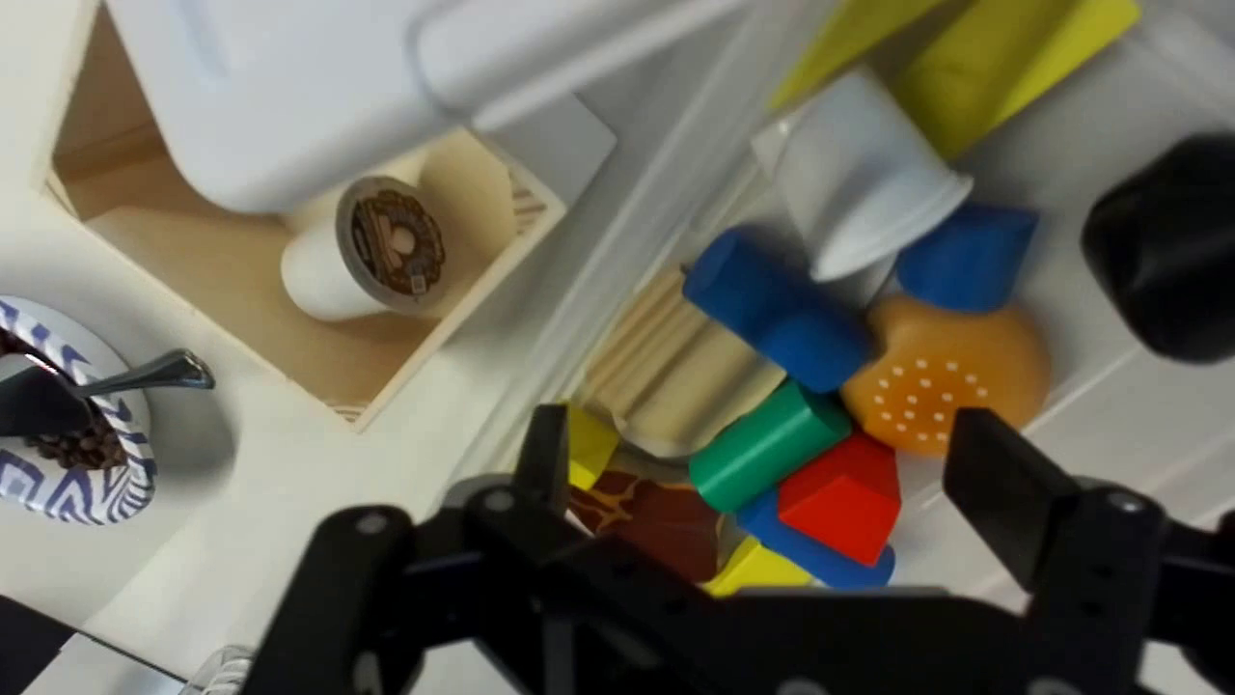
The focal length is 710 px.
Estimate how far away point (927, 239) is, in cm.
21.4
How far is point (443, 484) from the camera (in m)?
0.361
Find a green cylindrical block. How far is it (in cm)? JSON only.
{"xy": [795, 426], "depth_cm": 25.4}
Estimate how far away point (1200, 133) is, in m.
0.200
